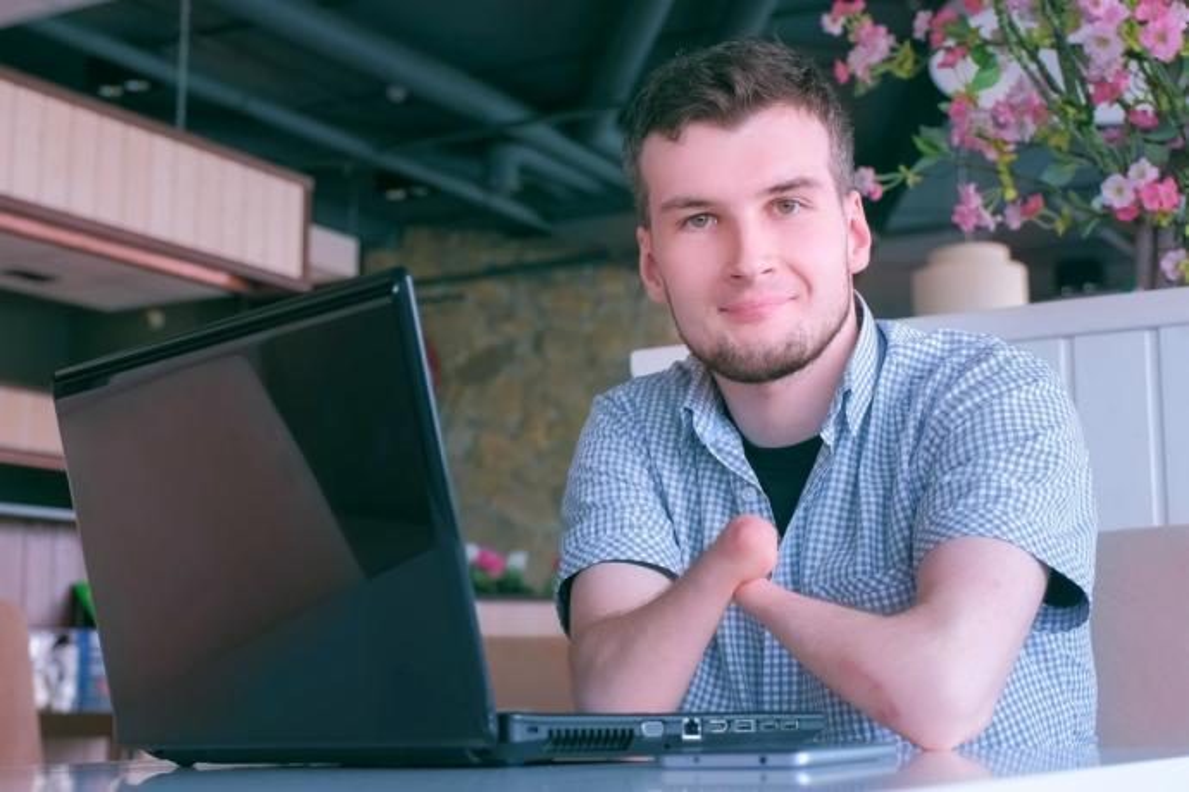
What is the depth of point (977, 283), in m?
2.34
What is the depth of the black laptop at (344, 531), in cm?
76.3
